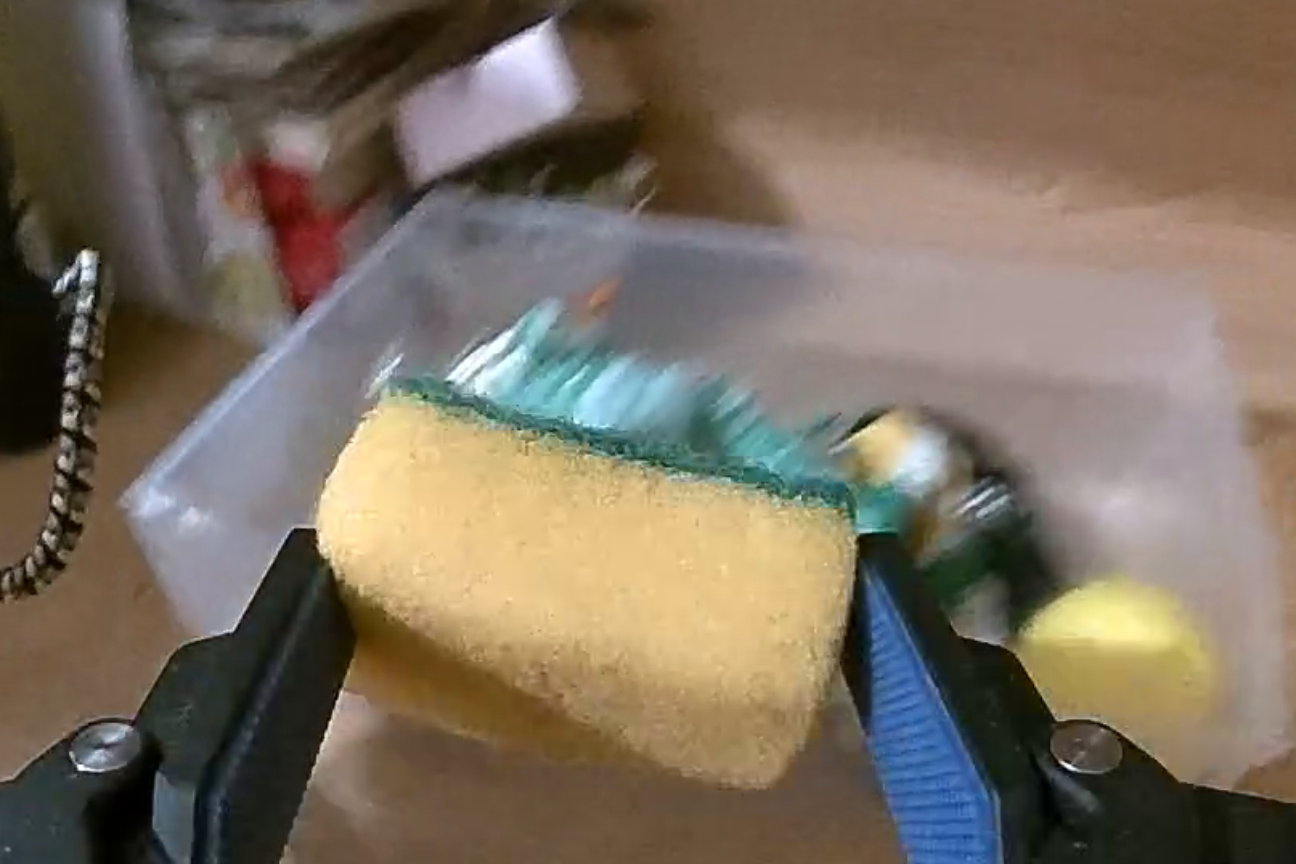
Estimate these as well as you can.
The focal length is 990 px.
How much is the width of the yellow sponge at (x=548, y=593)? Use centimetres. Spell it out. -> Four centimetres.
